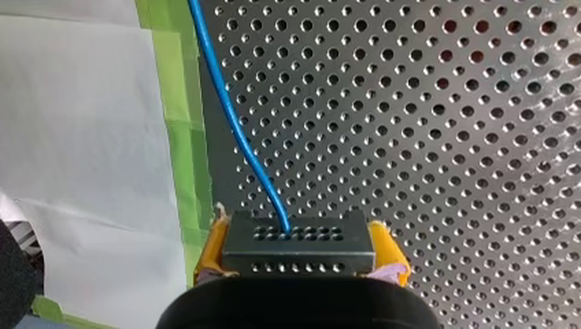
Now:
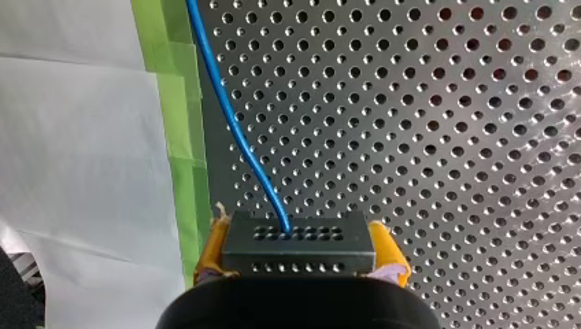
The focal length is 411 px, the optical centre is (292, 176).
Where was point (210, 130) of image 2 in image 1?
[208, 91]
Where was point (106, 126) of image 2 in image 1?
[100, 87]
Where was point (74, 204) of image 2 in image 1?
[70, 171]
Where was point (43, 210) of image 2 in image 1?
[38, 177]
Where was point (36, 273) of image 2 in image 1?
[34, 242]
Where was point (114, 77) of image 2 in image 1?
[107, 34]
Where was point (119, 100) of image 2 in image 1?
[113, 59]
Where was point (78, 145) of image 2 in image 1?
[72, 108]
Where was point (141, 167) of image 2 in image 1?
[137, 131]
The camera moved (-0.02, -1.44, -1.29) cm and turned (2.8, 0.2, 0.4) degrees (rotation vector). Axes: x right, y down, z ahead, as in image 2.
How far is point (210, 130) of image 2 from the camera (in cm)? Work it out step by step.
In image 1: (208, 91)
Lens distortion: small
Corrected for the turn = (208, 91) rotated by (-2.8, -0.2, -0.4) degrees = (207, 112)
Shift in y = 112 - 130 = -18 px
Pixels from centre = 112 - 176 = -64 px
Depth = (focal length * move down - pixels from centre * move ahead) / shift = (411 * (-1.44) - (-64) * (-1.29)) / (-18) = (-591.84 - 82.56) / (-18) = -674.4 / (-18) = 37.5 cm
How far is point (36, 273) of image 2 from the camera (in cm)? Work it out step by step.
In image 1: (34, 242)
Lens distortion: small
Corrected for the turn = (34, 242) rotated by (-2.8, -0.2, -0.4) degrees = (30, 265)
Shift in y = 265 - 273 = -8 px, too small to triangulate
Estimated depth ~ 64.8 cm
